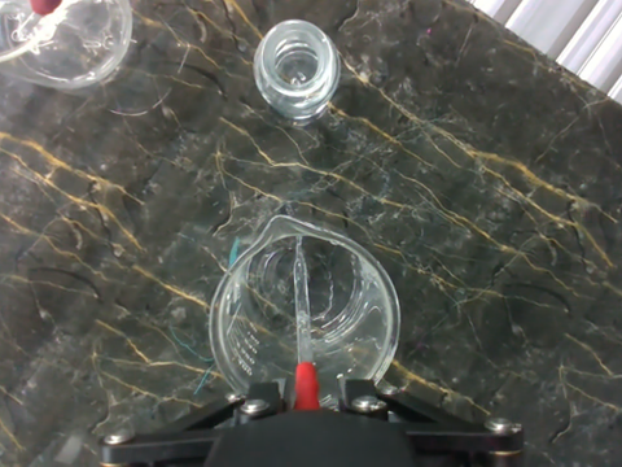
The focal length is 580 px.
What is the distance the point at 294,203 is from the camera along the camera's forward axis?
365mm

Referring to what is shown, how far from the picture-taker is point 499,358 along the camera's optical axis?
378 mm

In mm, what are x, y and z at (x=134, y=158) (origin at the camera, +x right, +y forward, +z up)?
(-108, 361, 46)

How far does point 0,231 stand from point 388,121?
0.247m

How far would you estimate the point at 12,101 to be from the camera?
35.5 centimetres

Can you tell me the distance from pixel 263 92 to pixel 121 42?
10.4cm

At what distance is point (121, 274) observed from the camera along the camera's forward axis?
0.367 metres

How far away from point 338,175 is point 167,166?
0.106 metres

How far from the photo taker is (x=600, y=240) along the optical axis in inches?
14.58

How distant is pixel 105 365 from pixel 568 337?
0.295m

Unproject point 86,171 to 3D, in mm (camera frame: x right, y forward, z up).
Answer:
(-137, 361, 38)

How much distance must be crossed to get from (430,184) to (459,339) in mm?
101

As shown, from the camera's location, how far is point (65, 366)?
37.2 cm

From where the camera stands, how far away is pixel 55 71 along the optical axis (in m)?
0.353

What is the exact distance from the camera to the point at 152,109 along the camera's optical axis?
1.173 ft

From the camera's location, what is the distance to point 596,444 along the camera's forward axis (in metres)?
0.385

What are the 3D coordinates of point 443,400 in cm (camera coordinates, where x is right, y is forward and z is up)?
(8.6, 38.0, -10.8)

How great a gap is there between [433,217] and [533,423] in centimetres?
15.1
